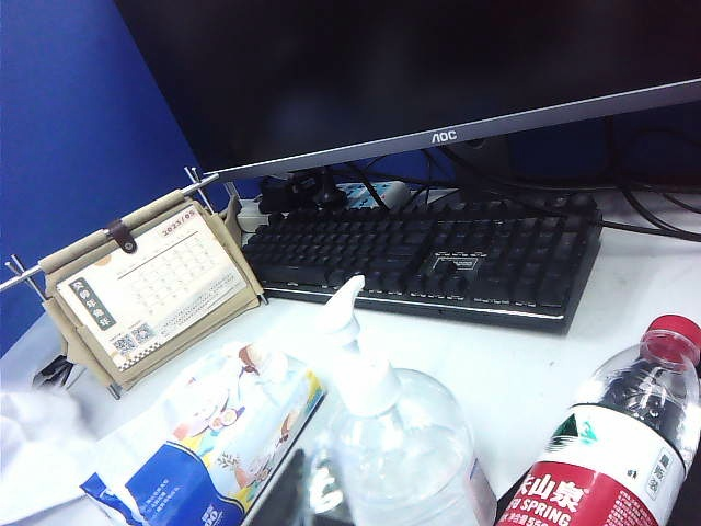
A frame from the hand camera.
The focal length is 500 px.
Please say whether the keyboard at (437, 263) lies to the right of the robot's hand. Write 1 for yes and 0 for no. 1
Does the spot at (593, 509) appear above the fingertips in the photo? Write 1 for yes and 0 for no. 0.
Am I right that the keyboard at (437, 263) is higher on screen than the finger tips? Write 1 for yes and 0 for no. 1.
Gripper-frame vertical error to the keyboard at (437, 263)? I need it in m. Down 0.170 m.
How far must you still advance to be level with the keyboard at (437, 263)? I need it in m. 0.347 m.
